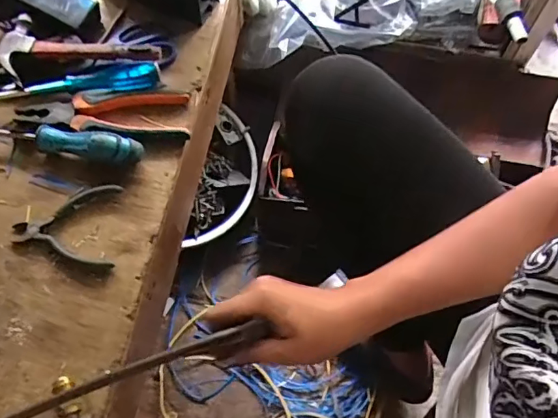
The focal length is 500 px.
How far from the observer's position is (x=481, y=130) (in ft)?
2.86

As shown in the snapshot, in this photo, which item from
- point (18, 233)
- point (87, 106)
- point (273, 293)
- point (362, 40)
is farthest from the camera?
point (362, 40)

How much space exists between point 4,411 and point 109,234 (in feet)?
0.59

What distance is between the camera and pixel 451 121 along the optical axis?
0.87m

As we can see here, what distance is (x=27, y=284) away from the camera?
0.47 metres

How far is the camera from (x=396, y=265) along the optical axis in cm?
41.2

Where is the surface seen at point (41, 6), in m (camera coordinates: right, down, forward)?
(-0.276, -0.235, 0.578)

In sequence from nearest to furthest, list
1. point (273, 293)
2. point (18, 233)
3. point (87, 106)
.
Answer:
point (273, 293) → point (18, 233) → point (87, 106)

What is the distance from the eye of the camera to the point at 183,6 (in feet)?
2.01

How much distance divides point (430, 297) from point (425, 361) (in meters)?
0.29

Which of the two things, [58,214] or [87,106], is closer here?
[58,214]

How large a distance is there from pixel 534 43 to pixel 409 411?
61.5cm

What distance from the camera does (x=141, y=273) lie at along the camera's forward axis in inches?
19.09

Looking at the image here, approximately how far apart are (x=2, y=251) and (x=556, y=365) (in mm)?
479

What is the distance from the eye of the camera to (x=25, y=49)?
0.57 metres

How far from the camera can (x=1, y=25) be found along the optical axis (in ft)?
2.04

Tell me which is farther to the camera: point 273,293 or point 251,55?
point 251,55

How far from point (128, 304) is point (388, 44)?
1.922 feet

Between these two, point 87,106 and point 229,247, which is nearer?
point 87,106

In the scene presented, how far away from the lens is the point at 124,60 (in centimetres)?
57.2

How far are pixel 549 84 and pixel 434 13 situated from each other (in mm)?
223

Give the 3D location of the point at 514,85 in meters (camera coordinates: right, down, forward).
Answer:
(0.389, -0.204, 0.823)

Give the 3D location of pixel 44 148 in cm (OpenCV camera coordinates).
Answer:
(-25.0, -6.5, 53.0)
